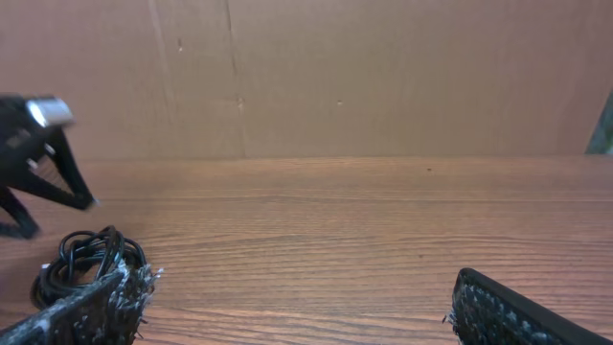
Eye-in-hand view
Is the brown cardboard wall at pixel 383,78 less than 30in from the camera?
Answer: Yes
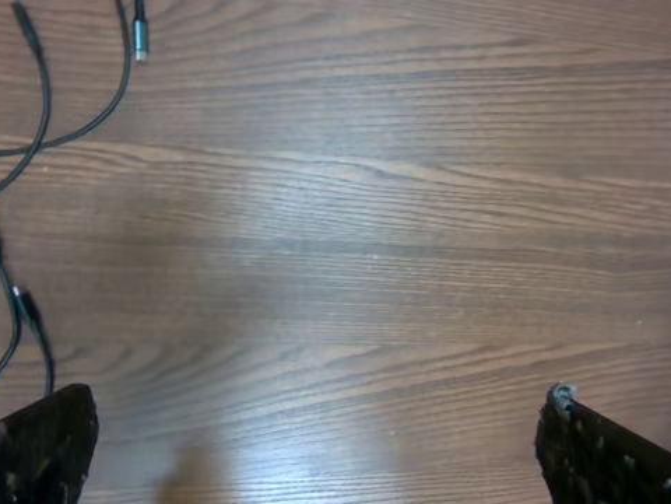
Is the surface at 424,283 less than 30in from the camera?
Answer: Yes
